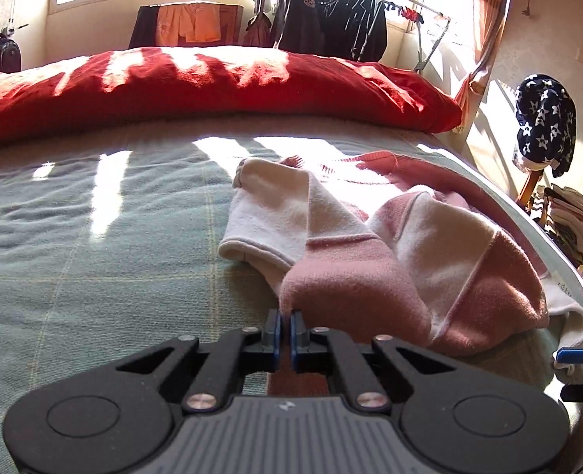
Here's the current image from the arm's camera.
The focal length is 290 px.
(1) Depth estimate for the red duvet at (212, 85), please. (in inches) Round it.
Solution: Roughly 22 in.
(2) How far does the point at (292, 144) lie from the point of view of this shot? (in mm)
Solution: Somewhere near 536 mm.
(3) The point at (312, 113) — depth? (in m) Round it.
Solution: I'd say 0.69 m.
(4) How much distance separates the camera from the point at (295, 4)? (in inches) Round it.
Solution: About 45 in.
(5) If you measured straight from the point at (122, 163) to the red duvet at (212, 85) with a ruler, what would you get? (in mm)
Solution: Approximately 280 mm.
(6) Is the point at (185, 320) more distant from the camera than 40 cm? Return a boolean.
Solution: False
